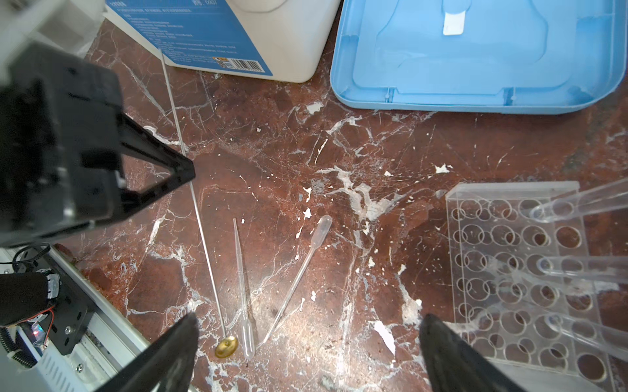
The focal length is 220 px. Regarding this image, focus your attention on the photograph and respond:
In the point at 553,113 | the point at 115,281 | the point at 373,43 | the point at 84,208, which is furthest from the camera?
the point at 115,281

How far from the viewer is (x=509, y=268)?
18.4cm

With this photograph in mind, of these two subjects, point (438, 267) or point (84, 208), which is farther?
point (438, 267)

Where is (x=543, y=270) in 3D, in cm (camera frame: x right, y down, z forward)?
(19.1, 5.5, 17.8)

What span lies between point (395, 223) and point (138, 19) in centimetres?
36.5

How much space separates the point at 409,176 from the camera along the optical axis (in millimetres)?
226

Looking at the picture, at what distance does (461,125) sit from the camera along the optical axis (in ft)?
0.724

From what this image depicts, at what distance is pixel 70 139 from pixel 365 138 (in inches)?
9.07

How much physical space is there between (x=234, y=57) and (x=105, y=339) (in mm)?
389

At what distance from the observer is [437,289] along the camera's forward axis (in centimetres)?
19.9

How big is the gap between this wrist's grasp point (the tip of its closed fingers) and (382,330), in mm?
148

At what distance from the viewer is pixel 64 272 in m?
0.340

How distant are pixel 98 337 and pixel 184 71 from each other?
0.389 metres

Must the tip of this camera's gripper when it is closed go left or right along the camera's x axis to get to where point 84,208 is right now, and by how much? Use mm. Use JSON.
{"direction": "left", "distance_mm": 82}

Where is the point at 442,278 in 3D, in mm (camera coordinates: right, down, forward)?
(124, 69, 199)

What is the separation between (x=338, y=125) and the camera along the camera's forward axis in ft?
0.855

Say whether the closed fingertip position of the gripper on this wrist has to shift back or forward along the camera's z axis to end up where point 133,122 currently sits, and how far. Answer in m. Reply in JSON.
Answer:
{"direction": "forward", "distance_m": 0.045}

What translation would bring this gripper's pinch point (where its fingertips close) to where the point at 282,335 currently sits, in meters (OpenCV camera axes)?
(-0.023, 0.085, 0.137)

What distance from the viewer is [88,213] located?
0.276 ft

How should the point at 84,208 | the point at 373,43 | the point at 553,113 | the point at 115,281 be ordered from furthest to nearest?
the point at 115,281
the point at 373,43
the point at 553,113
the point at 84,208

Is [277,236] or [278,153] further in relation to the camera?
[278,153]

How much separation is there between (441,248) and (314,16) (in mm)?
252

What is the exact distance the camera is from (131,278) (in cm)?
30.8

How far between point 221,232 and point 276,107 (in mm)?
167

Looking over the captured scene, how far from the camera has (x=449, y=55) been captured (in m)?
0.232

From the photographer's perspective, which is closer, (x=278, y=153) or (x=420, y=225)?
(x=420, y=225)

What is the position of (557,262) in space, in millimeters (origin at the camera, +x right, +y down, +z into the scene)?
(202, 49, 176)
